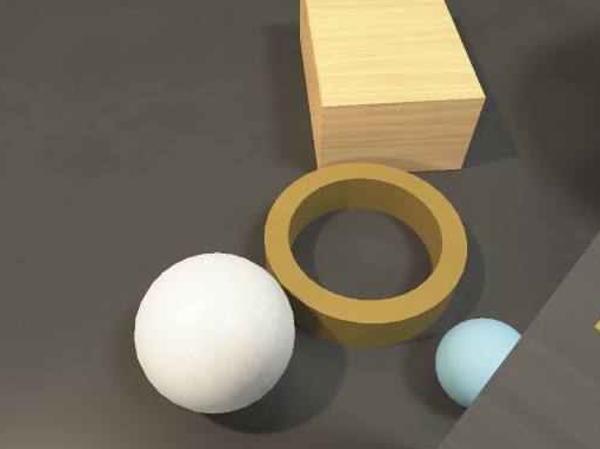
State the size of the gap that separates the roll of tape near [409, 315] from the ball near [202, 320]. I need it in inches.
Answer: 0.3
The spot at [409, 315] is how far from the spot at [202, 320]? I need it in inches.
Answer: 3.8
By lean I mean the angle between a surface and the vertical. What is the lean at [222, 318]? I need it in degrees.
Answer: 67
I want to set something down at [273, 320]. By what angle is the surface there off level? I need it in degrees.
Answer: 51
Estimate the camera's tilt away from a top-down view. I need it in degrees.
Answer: 39
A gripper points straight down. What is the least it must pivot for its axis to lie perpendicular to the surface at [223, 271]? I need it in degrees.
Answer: 21
